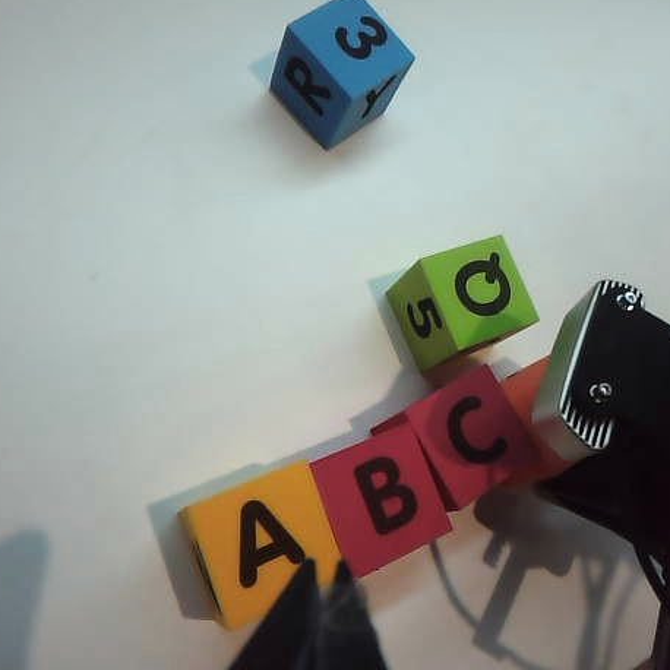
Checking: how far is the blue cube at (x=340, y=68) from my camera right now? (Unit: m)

0.341 m.

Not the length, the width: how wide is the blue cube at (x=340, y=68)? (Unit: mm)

73 mm.

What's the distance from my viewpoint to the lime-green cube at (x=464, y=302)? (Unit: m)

0.327 m.

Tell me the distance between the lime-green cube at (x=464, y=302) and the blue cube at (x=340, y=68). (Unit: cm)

13.6 cm.

